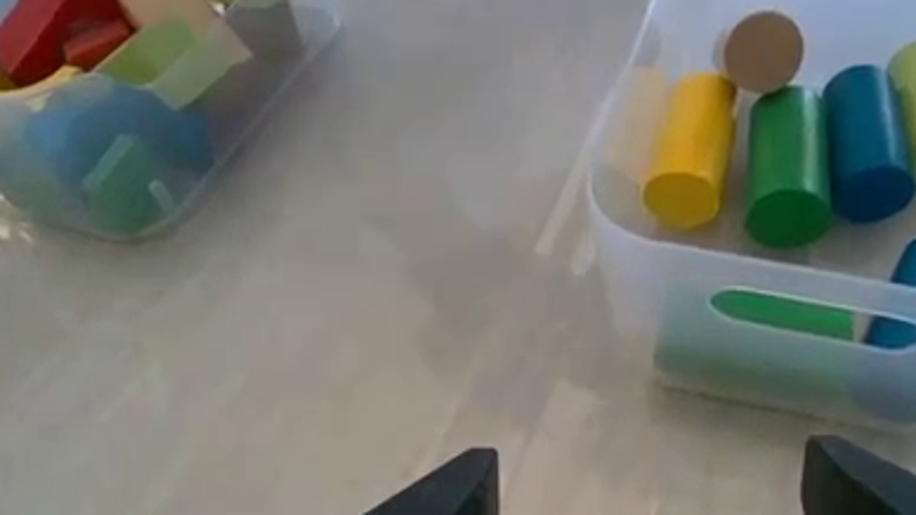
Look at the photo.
To guard the yellow cylinder at (x=685, y=175) against a sideways collision with the blue cylinder at (x=869, y=171), on which side of the yellow cylinder at (x=685, y=175) should a bumper go, right or left? Answer in JSON.
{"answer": "right"}
If a cloth is pulled across the picture starting from the left edge, which gets covered first: the yellow cylinder at (x=685, y=175) or the blue cylinder at (x=869, y=171)? Answer in JSON.
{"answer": "the yellow cylinder"}
